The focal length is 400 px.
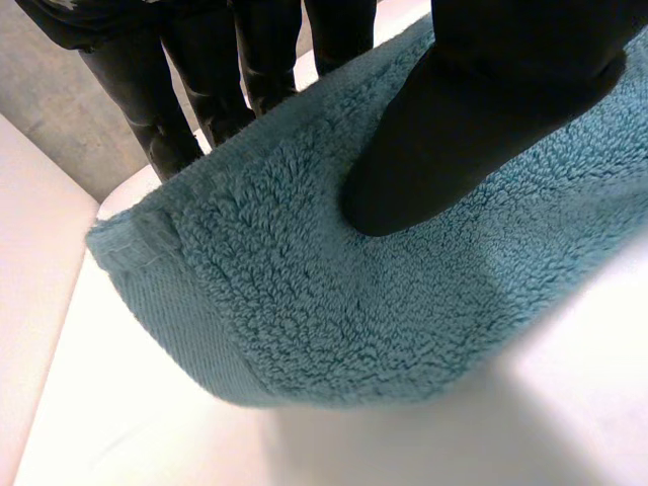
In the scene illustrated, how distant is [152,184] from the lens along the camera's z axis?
1.901 ft

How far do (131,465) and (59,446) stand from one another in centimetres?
8.2

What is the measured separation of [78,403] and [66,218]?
339 mm

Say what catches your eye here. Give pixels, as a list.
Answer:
- towel [303, 304]

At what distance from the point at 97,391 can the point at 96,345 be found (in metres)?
0.056

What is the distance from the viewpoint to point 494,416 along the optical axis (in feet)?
0.494

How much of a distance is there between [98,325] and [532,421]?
1.137 feet

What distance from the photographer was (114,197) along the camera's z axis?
63.1cm

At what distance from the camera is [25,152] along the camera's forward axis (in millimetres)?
552

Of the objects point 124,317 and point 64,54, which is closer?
point 124,317

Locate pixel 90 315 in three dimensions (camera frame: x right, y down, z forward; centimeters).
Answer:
(-22.2, 6.6, 37.4)

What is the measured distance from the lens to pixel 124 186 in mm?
651

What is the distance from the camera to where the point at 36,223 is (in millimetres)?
470

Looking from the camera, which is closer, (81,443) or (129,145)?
(81,443)

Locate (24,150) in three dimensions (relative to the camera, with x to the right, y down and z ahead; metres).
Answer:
(-0.421, -0.135, 0.552)

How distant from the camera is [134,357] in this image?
0.955ft

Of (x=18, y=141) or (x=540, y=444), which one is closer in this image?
(x=540, y=444)

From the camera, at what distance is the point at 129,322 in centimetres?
32.9
